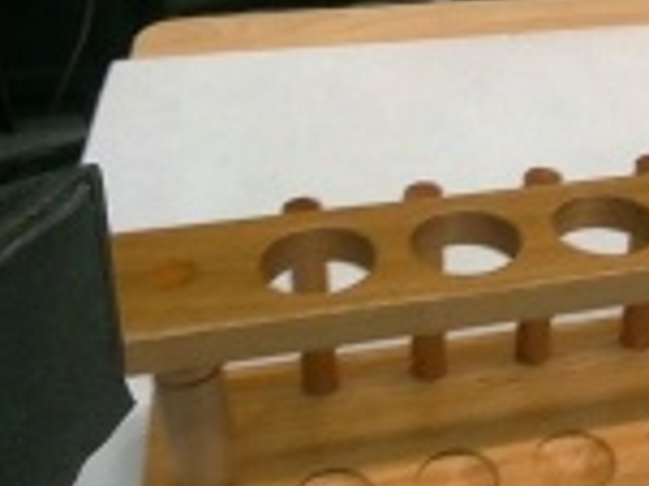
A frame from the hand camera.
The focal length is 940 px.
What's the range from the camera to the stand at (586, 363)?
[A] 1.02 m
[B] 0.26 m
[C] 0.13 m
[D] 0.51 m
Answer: B
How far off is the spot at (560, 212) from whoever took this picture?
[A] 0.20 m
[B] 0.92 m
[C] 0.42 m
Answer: A
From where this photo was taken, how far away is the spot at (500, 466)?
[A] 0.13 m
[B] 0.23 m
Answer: B
